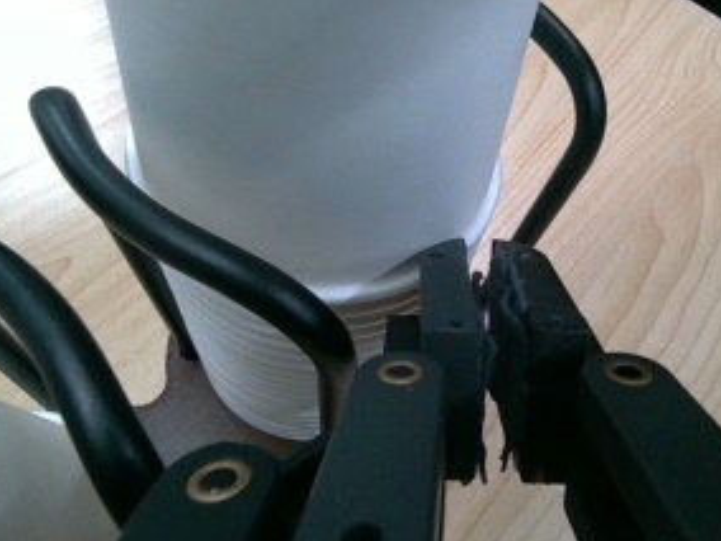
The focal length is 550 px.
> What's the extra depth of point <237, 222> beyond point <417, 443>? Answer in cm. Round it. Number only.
3
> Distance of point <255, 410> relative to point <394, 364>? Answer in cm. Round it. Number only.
10
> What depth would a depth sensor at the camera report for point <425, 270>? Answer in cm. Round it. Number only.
9
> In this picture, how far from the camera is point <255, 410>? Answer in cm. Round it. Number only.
16
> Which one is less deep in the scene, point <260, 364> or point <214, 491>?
point <214, 491>
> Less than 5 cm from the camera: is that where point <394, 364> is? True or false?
False.
